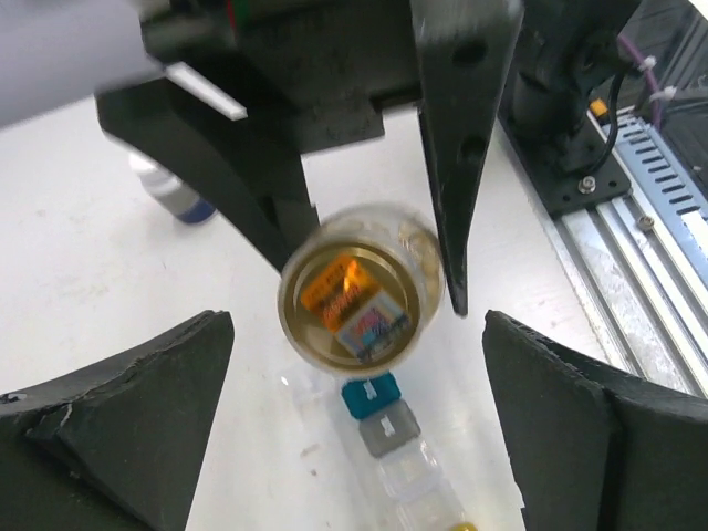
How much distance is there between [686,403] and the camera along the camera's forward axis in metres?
0.074

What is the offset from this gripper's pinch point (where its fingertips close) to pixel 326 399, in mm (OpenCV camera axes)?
(-22, 85, 193)

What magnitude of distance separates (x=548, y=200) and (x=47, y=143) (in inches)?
23.08

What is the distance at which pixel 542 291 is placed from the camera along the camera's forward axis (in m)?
0.342

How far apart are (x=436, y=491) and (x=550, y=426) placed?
0.236m

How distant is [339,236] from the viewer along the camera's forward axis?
113 mm

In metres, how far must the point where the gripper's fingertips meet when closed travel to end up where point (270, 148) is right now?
0.070

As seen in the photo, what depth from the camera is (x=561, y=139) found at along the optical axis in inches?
14.86

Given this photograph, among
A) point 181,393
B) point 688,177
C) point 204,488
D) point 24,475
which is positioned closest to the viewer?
point 24,475

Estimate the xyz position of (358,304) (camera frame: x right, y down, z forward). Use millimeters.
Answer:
(1, 9, 111)

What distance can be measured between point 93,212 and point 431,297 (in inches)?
18.32

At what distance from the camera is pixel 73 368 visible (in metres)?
0.401

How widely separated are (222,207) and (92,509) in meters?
0.088

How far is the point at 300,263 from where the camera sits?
11.5 cm

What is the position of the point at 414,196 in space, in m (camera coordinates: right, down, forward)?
(0.055, -0.068, 0.400)

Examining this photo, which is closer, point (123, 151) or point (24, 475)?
point (24, 475)

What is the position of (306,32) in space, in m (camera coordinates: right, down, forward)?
(-0.011, -0.054, 0.099)

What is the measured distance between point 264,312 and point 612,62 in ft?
1.071

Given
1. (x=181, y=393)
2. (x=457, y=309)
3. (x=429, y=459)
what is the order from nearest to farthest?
(x=181, y=393) < (x=457, y=309) < (x=429, y=459)

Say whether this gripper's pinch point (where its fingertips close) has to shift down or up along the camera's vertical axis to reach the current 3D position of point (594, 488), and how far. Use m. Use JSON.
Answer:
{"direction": "down", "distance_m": 0.022}

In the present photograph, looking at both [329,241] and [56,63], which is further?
[56,63]

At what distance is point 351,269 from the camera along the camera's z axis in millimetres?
110

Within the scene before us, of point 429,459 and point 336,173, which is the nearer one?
point 429,459

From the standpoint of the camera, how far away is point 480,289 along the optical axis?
35.3 cm

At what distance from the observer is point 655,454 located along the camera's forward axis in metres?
0.062

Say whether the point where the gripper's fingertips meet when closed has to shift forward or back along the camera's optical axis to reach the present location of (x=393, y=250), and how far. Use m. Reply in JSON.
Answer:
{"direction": "back", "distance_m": 0.036}

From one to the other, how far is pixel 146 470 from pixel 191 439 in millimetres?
25
